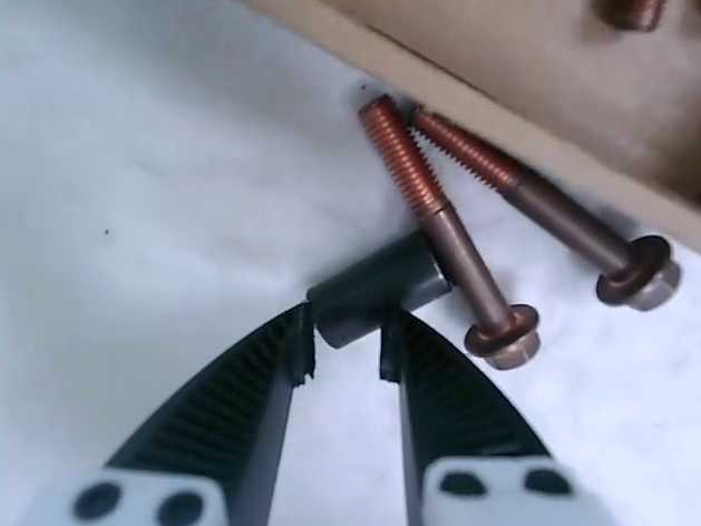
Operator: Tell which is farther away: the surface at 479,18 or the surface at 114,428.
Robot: The surface at 114,428, it's more distant.
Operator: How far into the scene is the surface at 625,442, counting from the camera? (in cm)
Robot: Roughly 14.9 centimetres.
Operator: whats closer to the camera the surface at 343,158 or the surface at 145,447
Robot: Looks like the surface at 145,447.
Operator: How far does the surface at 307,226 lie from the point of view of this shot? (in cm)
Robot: It's 13.2 centimetres away.
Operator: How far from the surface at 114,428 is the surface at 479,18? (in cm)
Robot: About 15.2 centimetres, straight-line.
